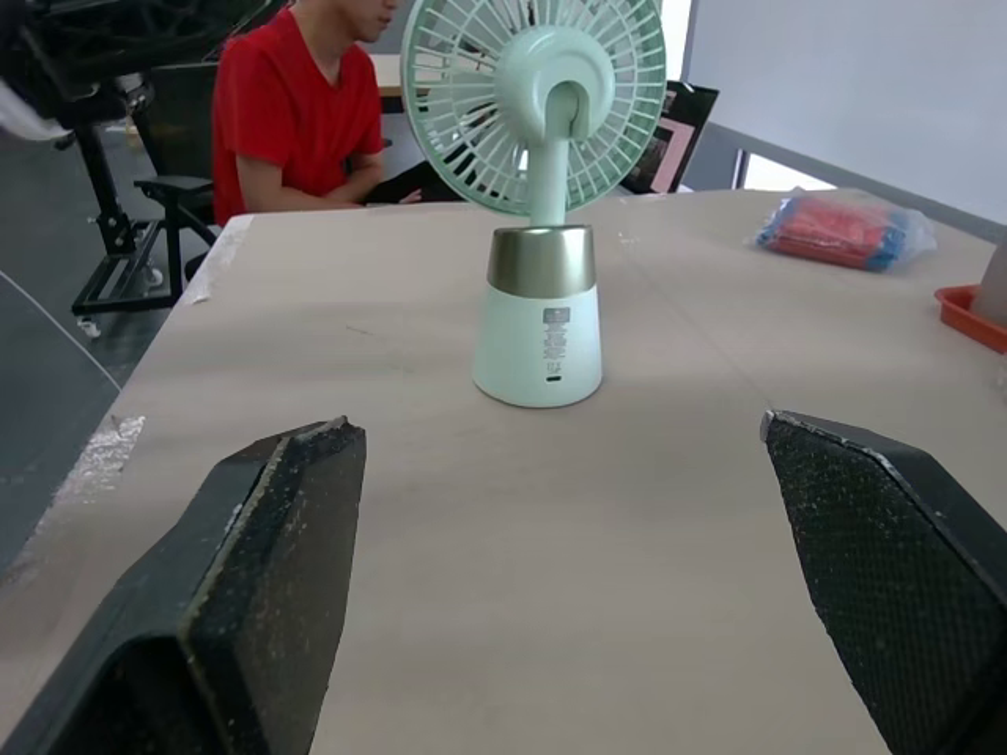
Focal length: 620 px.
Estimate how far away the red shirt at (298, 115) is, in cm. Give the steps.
Physical size ~ 32.2 cm
Endpoints: (213, 118), (380, 113)
Apparent size = sqrt((380 - 213)**2 + (118 - 113)**2) = 167 px
Distance = focal length * physical size / apparent size = 620 * 32.2 / 167 = 119.5 cm
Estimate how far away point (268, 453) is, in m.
0.075
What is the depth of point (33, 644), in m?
0.227
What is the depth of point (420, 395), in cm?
36.8
